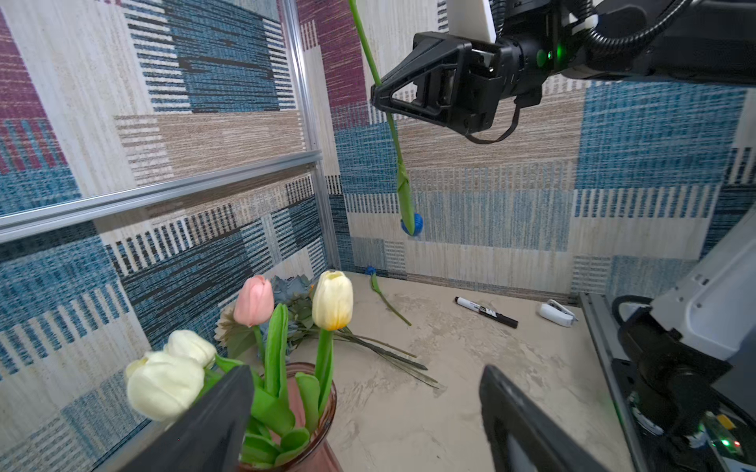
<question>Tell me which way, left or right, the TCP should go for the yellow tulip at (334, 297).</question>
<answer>left</answer>
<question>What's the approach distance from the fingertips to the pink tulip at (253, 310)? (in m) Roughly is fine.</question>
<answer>roughly 0.12 metres</answer>
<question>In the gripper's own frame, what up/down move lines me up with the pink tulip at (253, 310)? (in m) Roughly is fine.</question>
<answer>0.08 metres down</answer>
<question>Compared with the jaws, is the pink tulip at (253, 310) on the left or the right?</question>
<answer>left</answer>
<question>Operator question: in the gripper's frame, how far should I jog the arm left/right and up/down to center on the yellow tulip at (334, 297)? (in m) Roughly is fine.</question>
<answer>0.02 metres left, then 0.05 metres down</answer>
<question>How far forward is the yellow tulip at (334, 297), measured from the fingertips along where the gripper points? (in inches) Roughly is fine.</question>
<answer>roughly 4 inches</answer>
